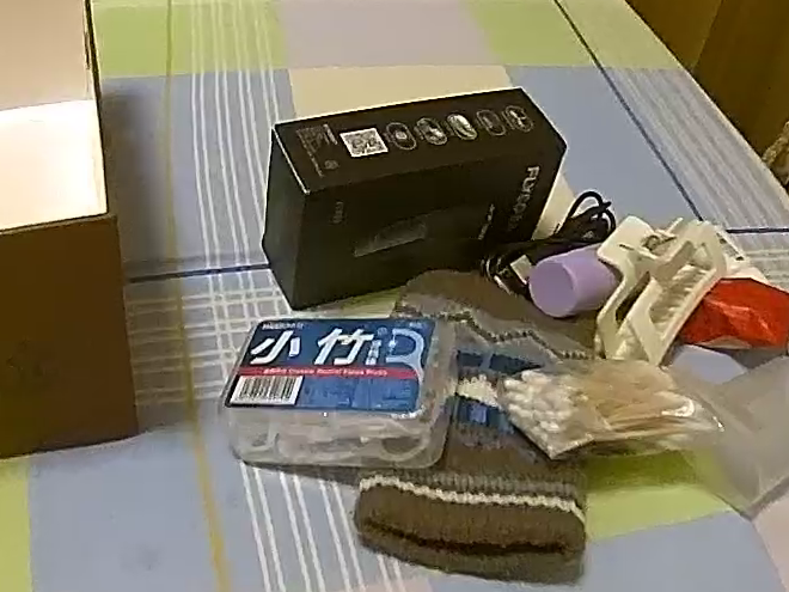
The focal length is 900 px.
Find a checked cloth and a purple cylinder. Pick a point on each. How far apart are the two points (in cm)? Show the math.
Checked cloth: at (356, 52), depth ≈ 56.0 cm
Purple cylinder: at (569, 285), depth ≈ 39.6 cm
Gap across the image ≈ 20.4 cm
Depth gap = 56.0 − 39.6 = 16.4 cm
Total distance = √(gap across the image² + depth gap²) = √(20.4² + 16.4²) = 26.2 cm
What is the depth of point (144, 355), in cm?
38.1
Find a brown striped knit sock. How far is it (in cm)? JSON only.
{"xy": [476, 505], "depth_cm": 32.6}
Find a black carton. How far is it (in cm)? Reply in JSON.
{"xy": [408, 188], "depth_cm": 37.1}
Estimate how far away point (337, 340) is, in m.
0.347
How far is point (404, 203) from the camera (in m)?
0.379
